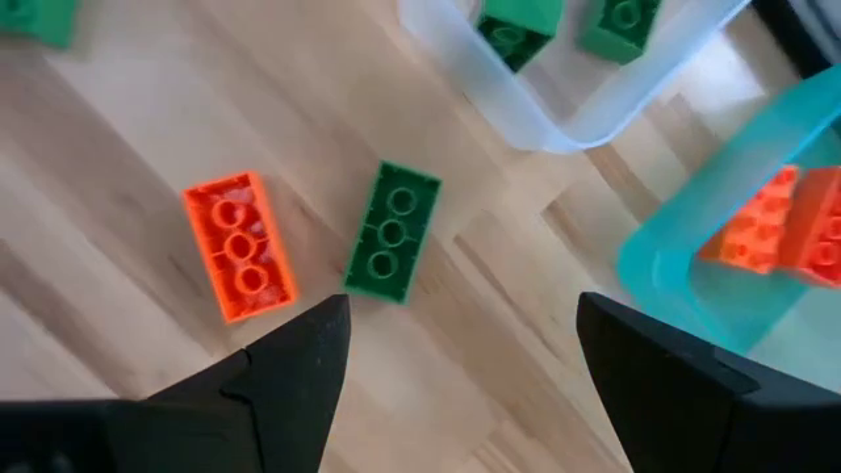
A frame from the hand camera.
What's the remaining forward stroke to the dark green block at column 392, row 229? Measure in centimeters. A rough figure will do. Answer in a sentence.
Moving straight along its axis, the tool tip reaches the level of the dark green block at column 392, row 229 after 10 centimetres.
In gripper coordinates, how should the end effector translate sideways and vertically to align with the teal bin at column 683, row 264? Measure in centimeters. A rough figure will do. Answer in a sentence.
In the gripper's own frame, pointing the fingers straight at the teal bin at column 683, row 264 calls for a shift of 10 centimetres to the right and 2 centimetres down.
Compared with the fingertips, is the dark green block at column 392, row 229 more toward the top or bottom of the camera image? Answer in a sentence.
The dark green block at column 392, row 229 is nearer the top of the camera image than the fingertips.
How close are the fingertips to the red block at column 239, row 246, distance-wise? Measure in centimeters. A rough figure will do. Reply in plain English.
Straight-line range from the fingertips to the red block at column 239, row 246: 13 centimetres.
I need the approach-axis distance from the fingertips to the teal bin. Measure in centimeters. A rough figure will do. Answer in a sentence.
The axial distance from the jaws to the teal bin is 8 centimetres.
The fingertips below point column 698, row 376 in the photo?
No.
